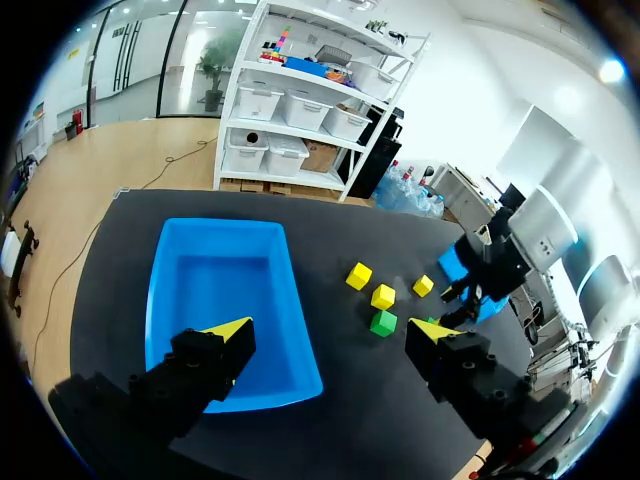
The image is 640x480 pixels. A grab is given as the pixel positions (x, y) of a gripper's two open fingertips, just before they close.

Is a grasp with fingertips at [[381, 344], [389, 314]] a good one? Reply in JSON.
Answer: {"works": true}

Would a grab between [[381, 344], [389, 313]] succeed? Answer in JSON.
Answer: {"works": true}

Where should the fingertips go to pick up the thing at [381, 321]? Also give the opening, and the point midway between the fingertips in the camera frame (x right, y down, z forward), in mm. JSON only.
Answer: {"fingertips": [[362, 331], [397, 325]], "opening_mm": 75, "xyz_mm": [84, 137, 319]}

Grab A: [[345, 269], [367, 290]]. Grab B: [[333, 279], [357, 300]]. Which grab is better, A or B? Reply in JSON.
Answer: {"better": "A", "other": "misses"}

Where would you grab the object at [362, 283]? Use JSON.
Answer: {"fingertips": [[344, 270], [368, 286]]}

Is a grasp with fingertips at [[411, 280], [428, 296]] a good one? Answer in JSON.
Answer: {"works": true}

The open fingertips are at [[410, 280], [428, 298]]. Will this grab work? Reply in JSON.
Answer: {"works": true}

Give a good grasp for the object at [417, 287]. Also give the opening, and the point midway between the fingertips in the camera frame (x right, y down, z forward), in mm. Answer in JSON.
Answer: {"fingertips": [[411, 281], [428, 295]], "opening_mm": 52, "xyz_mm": [196, 95, 423]}

